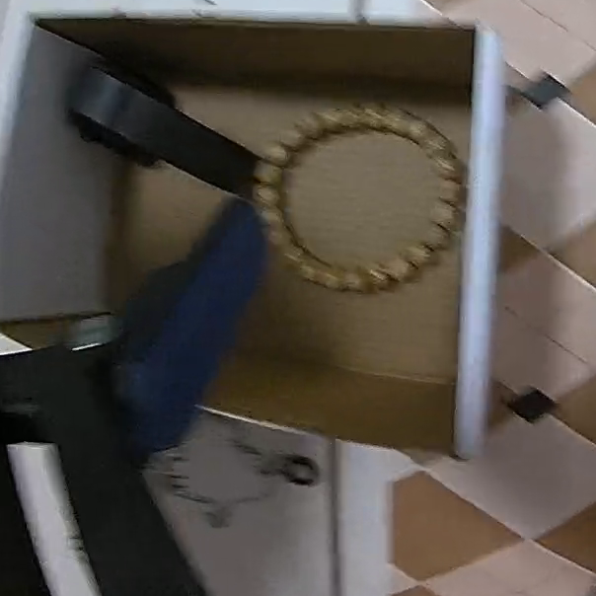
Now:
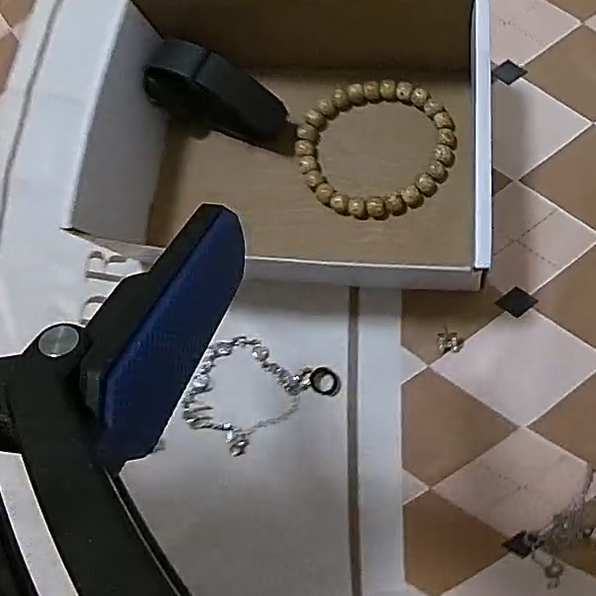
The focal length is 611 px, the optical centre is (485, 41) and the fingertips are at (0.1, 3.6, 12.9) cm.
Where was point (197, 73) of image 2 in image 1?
[116, 119]
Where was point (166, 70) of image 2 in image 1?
[81, 113]
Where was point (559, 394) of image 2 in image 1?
[574, 507]
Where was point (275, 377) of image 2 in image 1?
[251, 459]
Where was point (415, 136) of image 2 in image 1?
[410, 184]
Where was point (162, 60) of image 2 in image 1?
[78, 98]
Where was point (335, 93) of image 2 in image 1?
[306, 120]
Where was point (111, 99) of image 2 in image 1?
[26, 144]
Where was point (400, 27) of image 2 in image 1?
[386, 46]
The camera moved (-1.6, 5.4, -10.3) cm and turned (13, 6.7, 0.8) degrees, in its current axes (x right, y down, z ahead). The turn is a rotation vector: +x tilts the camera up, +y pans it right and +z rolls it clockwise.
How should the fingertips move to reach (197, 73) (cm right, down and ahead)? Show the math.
In image 1: (116, 119)
Lens distortion: large, but it has little effect on this depth
Corrected for the turn = (116, 119) rotated by (-13, -6.7, -0.8) degrees = (-15, 287)
Disparity in y = 287 − 73 = 214 px
Pixels from centre = 287 − 41 = 246 px
Depth = (focal length × move down − pixels from centre × move ahead) ÷ disparity = (611 × 5.4 − 246 × (-10.3)) ÷ 214 = (3299.4 − (-2533.8)) ÷ 214 = 5833.2 ÷ 214 = 27.3 cm
Right of the camera ≈ -14.0 cm
Down from the camera ≈ 1.6 cm
From the fingertips = (right, down, depth) − fingertips = (-14.0, 1.6, 27.3) − (0.1, 3.6, 12.9) = (-14.1, -2.0, 14.4) cm
Between the fingers? no
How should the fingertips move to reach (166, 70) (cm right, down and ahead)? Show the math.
In image 1: (81, 113)
Lens distortion: too large to triangulate
Depth by eye ≈ 26.4 cm
Right of the camera ≈ -15.3 cm
Down from the camera ≈ 1.4 cm
From the fingertips = (right, down, depth) − fingertips = (-15.3, 1.4, 26.4) − (0.1, 3.6, 12.9) = (-15.4, -2.2, 13.5) cm
Between the fingers? no
